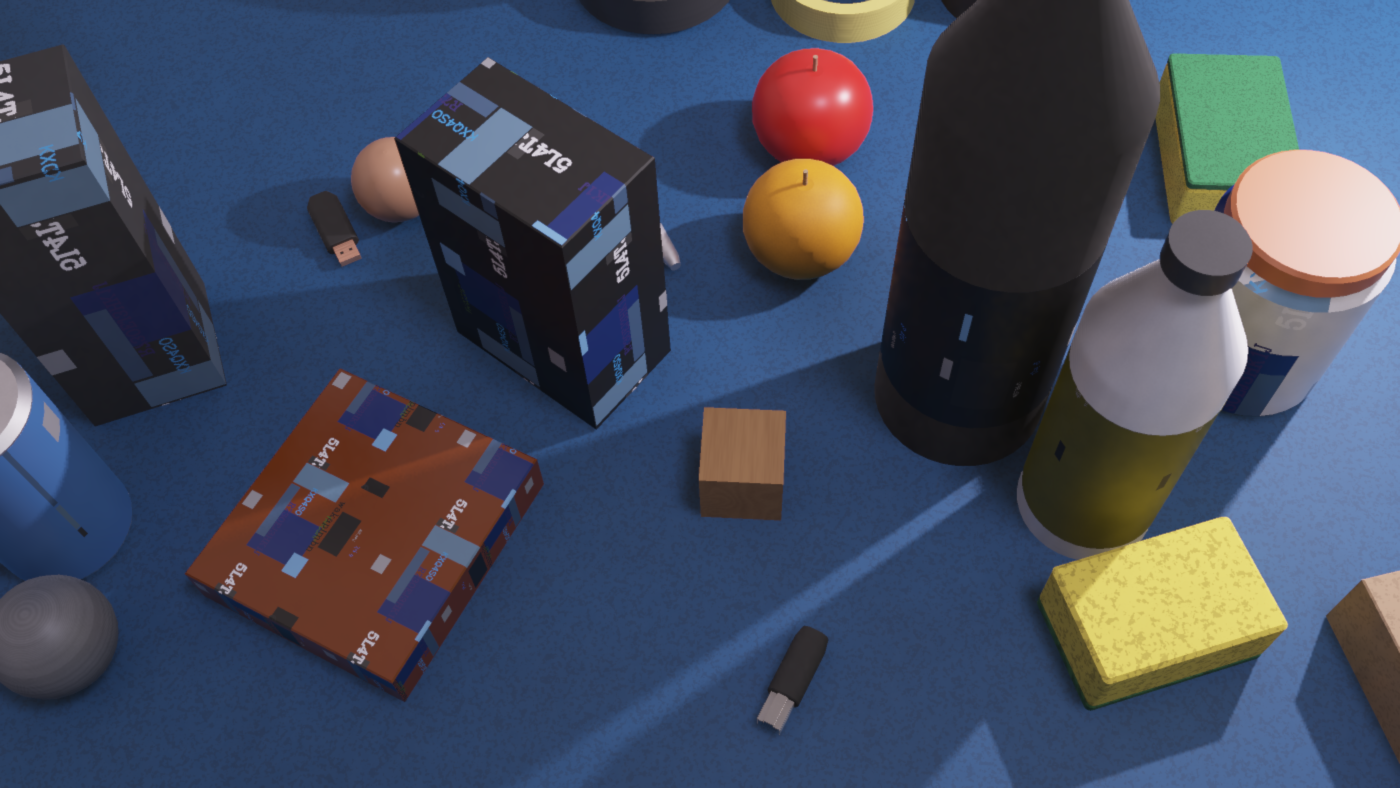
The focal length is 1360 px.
Work out how far the spot at (447, 148) is from the camera's viewpoint.
Answer:
23.7 inches
Please tell me the depth of the box near (369, 532) as seen from the camera.
Answer:
25.7 inches
Range to the ball near (383, 182)?
Answer:
29.4 inches
Determine whether the spot at (925, 80) or the jar near (1305, 269) is closer to the camera.
Answer:
The spot at (925, 80)
Say whether the spot at (1321, 214) is located less than 50 inches from the camera that shot this.
Answer:
Yep
Between the spot at (1064, 254) and the spot at (904, 117), which is further from where the shot was taken?
Answer:
The spot at (904, 117)
Camera-to-spot at (941, 451) range?
Answer:
27.0 inches
depth of the spot at (70, 338)
Answer:
25.9 inches
